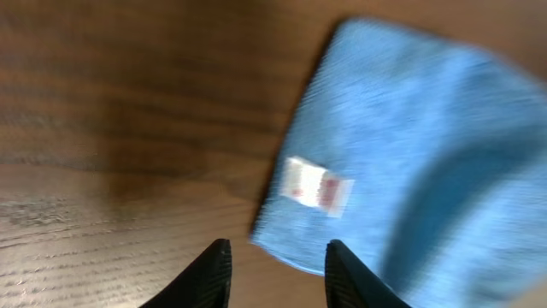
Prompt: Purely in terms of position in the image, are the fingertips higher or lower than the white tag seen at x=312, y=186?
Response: lower

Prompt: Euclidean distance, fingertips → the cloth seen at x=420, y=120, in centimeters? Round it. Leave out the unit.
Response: 13

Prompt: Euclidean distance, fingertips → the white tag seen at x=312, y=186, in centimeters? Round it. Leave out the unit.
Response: 7

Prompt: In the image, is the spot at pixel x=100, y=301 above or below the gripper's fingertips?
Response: below

